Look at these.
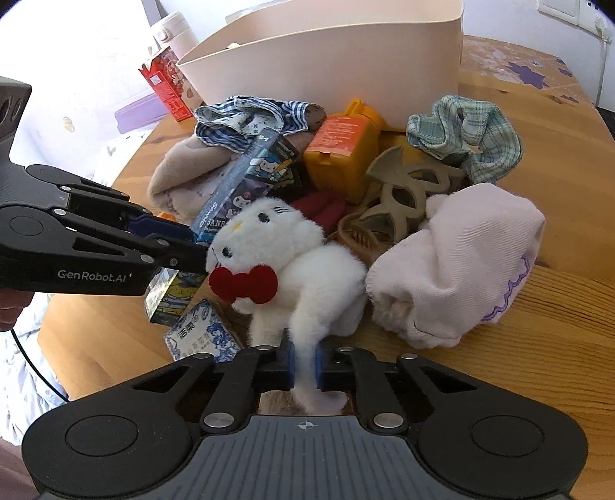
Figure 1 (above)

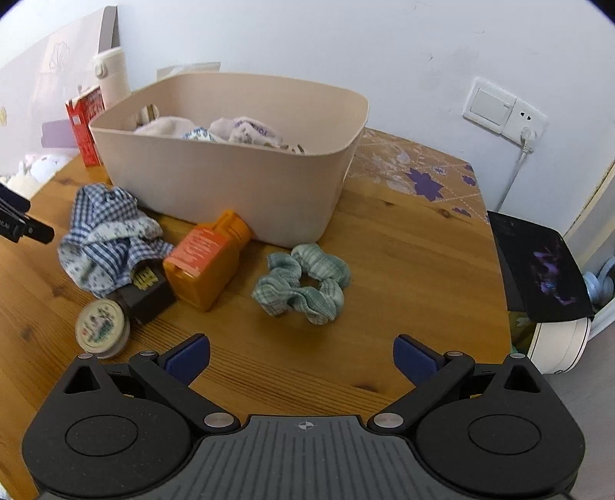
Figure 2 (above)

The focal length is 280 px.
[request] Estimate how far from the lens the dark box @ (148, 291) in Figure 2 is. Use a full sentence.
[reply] The dark box @ (148, 291) in Figure 2 lies at roughly 21.1 centimeters from the camera.
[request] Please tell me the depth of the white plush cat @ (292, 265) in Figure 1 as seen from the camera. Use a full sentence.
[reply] Along the camera's viewing axis, the white plush cat @ (292, 265) in Figure 1 is 14.6 centimeters out.
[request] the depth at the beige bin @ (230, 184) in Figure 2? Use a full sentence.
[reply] The beige bin @ (230, 184) in Figure 2 appears at a camera distance of 22.2 centimeters.
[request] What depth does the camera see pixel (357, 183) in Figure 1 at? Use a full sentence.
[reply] The z-distance from the camera to pixel (357, 183) in Figure 1 is 18.7 centimeters.
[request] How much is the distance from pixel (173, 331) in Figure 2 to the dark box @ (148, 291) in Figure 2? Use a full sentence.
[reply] The direct distance between pixel (173, 331) in Figure 2 and the dark box @ (148, 291) in Figure 2 works out to 4.0 centimeters.
